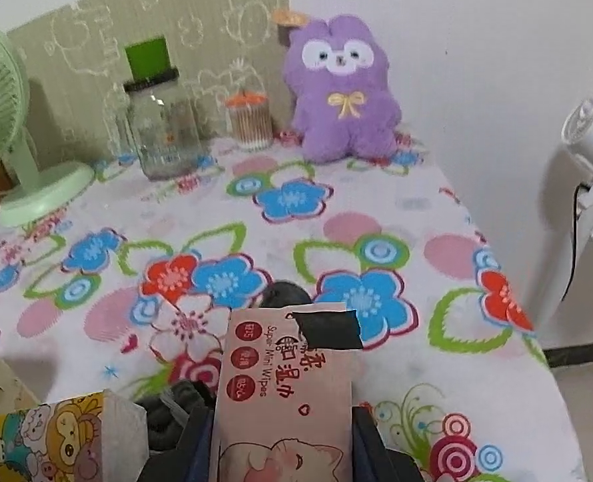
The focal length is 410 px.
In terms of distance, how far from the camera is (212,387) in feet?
0.81

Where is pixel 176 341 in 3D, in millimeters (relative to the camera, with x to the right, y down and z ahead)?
(-88, 72, 286)

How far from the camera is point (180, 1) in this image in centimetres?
52.0

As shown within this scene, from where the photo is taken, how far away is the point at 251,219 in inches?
16.28

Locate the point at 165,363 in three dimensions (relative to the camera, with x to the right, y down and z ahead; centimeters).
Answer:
(-9.2, 8.4, 26.9)

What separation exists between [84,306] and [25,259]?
6.62 inches

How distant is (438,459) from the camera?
19.2 centimetres

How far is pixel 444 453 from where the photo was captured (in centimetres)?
19.4

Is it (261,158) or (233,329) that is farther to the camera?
(261,158)

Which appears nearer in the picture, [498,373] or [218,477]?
[218,477]

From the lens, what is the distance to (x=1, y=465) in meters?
0.10

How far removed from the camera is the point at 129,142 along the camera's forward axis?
0.64 metres

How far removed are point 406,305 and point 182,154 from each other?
0.36 metres

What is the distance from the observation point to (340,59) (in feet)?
1.60

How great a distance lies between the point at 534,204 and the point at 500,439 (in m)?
0.65

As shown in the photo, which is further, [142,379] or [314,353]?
[142,379]

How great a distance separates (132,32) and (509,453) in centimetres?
67.7

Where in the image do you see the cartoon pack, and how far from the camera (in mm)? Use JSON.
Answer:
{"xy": [56, 453], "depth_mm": 98}
